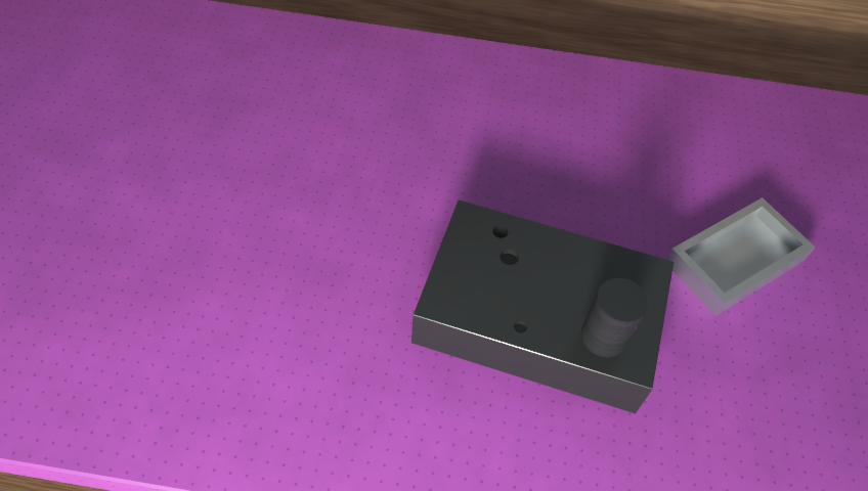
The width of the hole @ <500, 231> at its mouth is 0.012 m.
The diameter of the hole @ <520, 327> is 0.010 m.
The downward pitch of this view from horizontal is 55°.
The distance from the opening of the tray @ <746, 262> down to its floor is 0.014 m.
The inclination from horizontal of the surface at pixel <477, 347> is 90°.
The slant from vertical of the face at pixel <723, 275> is 90°.
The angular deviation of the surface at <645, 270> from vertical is 90°.
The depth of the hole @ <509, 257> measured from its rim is 0.005 m.
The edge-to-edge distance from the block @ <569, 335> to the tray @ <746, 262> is 0.025 m.
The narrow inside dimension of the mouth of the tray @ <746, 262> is 0.047 m.
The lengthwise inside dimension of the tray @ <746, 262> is 0.093 m.
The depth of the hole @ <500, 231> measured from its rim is 0.015 m.
